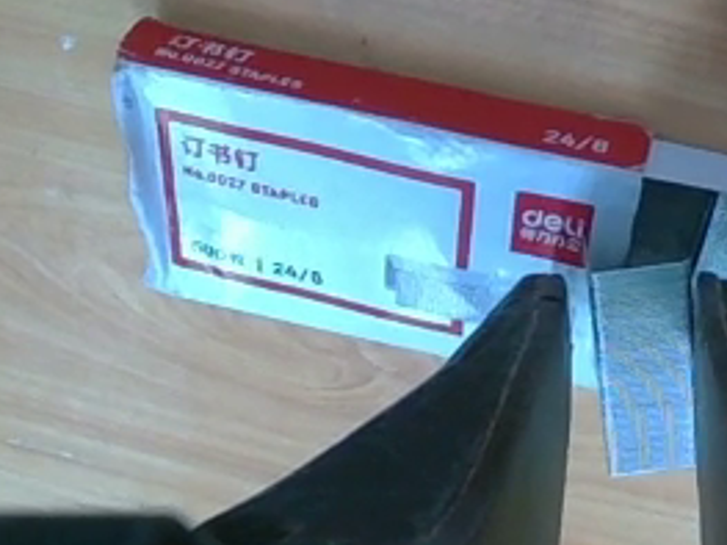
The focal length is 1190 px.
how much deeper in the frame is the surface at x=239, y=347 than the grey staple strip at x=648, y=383 about 4.8 cm
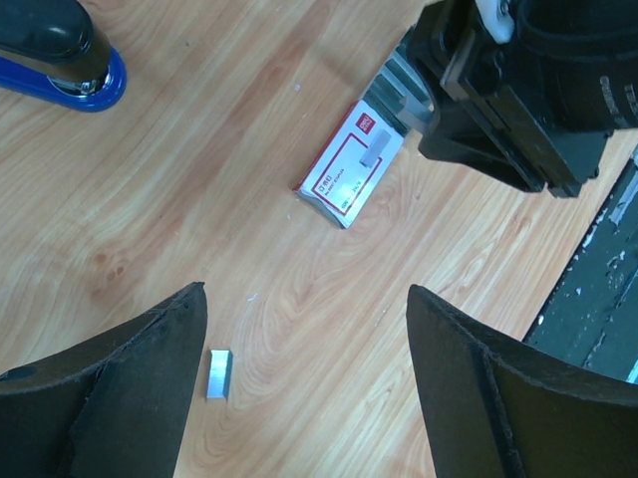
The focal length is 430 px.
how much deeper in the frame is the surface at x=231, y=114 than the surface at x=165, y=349 about 13.7 cm
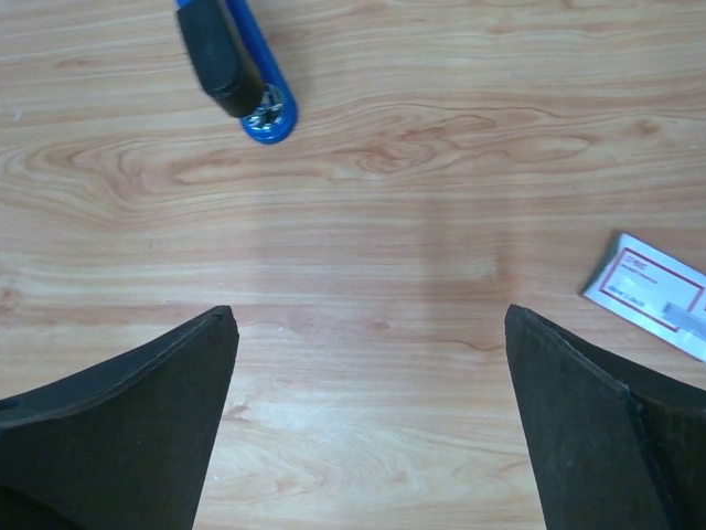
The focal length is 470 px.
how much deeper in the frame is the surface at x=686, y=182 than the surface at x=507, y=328 about 9.8 cm
